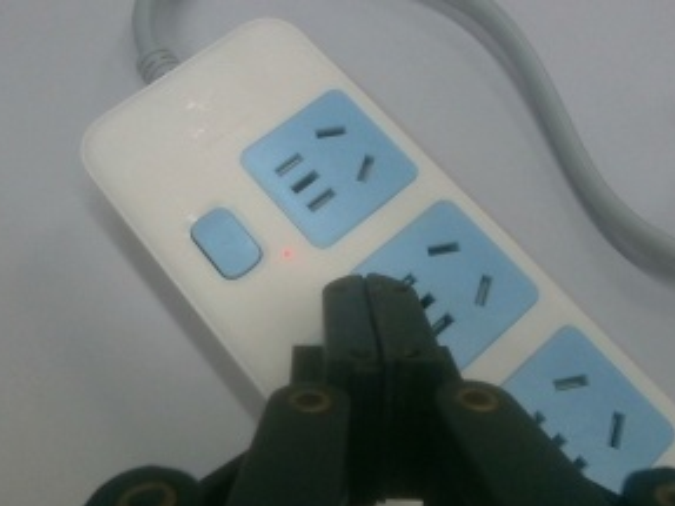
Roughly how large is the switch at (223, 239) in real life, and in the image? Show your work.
Physical size ≈ 1.8 cm
Endpoints: (203, 215), (248, 269)
Size in the image = √((248 - 203)² + (269 - 215)²) = 70 px
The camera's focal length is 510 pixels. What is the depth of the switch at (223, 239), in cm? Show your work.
Distance from the camera = focal length × physical size / size in the image = 510 × 1.8 / 70 = 13.1 cm
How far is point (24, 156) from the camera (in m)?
0.160
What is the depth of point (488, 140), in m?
0.166
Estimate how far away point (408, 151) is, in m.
0.132
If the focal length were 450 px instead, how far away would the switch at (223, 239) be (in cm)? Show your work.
Distance from the camera = focal length × physical size / size in the image = 450 × 1.8 / 70 = 11.6 cm
